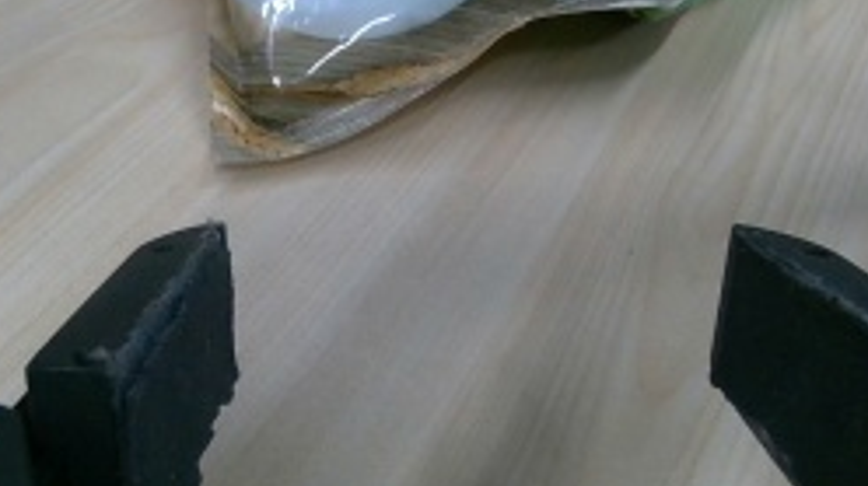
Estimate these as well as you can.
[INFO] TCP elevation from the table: 5.8 cm.
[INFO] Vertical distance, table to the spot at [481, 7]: 2.8 cm.
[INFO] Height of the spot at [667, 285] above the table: 0.0 cm.
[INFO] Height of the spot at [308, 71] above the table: 1.7 cm.
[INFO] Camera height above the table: 15.1 cm.
